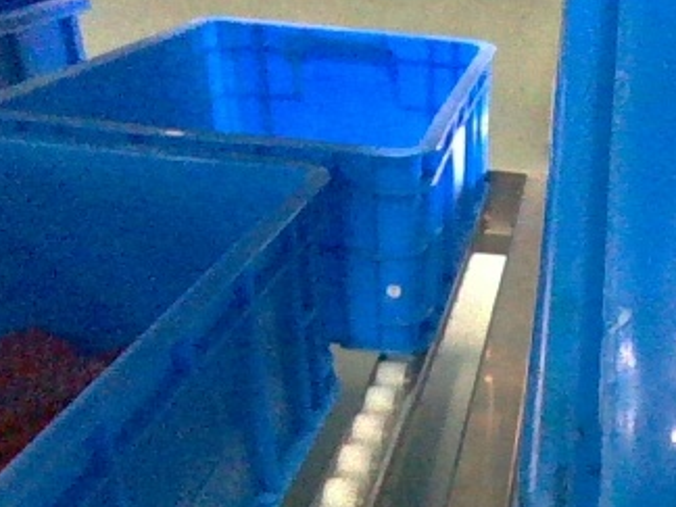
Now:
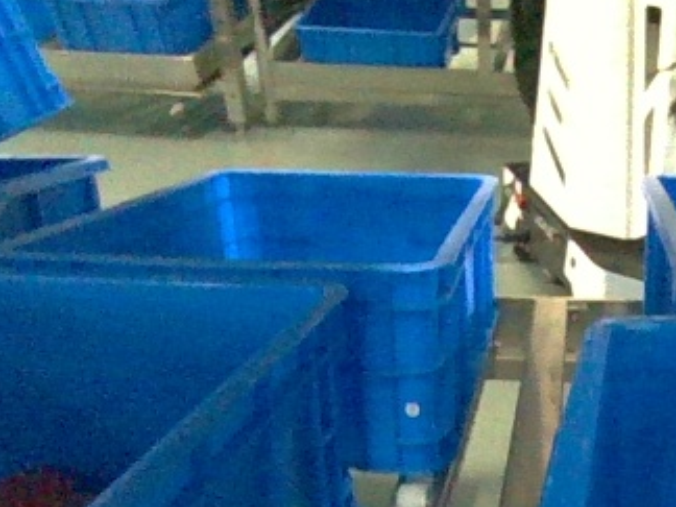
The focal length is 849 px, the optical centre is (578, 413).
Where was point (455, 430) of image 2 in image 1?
[436, 310]
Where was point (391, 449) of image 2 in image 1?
[372, 328]
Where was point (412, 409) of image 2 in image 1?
[393, 291]
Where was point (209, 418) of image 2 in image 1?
[190, 310]
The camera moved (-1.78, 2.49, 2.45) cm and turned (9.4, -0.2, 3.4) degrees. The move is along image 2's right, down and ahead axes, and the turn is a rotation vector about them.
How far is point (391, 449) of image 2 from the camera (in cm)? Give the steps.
In image 1: (372, 328)
Lens distortion: small
Without the rotation = (372, 328) rotated by (-9.4, 0.2, -3.4) degrees = (375, 480)
Shift in y = 480 - 449 = 31 px
Pixels from centre = 480 - 413 = 67 px
Depth = (focal length × move down - pixels from centre × move ahead) / shift = (849 × 2.49 - 67 × 2.45) / 31 = (2114.01 - 164.15) / 31 = 1949.86 / 31 = 62.9 cm
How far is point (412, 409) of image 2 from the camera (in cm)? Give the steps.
In image 1: (393, 291)
Lens distortion: small
Without the rotation = (393, 291) rotated by (-9.4, 0.2, -3.4) degrees = (395, 442)
Shift in y = 442 - 409 = 33 px
Pixels from centre = 442 - 413 = 29 px
Depth = (focal length × move down - pixels from centre × move ahead) / shift = (849 × 2.49 - 29 × 2.45) / 33 = (2114.01 - 71.05) / 33 = 2042.96 / 33 = 61.9 cm
